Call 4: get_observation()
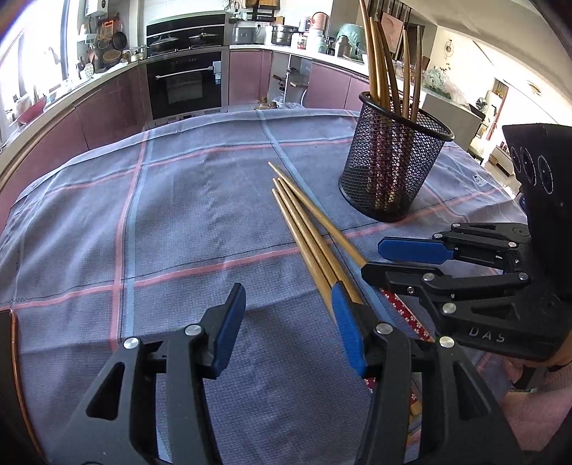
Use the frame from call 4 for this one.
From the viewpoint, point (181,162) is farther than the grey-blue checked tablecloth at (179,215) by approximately 4 cm.
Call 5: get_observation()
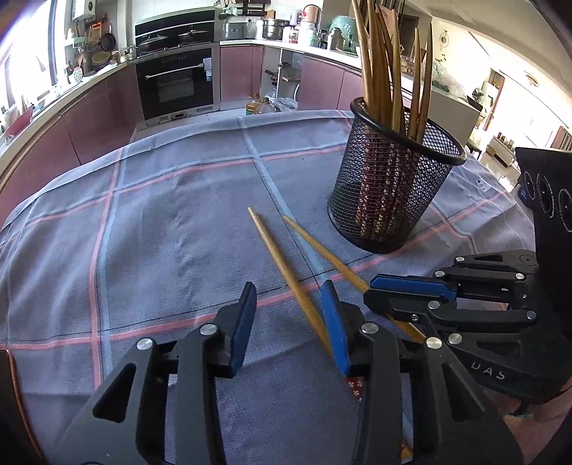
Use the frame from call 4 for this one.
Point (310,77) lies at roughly 112 cm from the camera.
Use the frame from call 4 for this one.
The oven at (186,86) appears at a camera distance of 164 cm.
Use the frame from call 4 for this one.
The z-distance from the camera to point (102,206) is 15 cm.
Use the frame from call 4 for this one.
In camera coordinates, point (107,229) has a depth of 14 cm.
